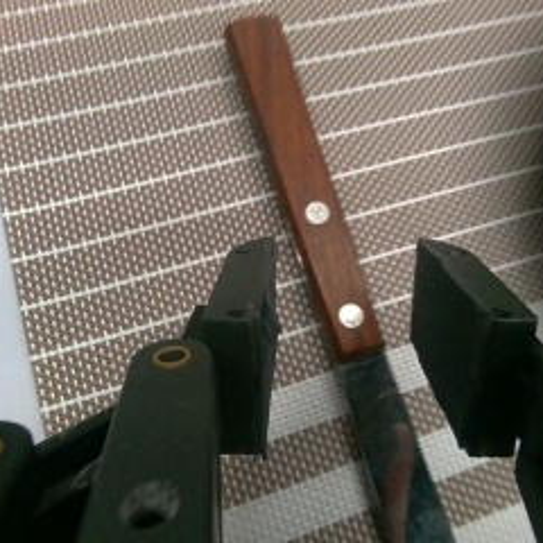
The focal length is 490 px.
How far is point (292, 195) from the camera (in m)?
0.125
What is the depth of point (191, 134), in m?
0.138
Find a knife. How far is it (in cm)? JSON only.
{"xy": [410, 505], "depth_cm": 11.5}
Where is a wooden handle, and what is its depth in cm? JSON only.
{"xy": [261, 55], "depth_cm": 13.4}
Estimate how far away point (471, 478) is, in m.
0.121
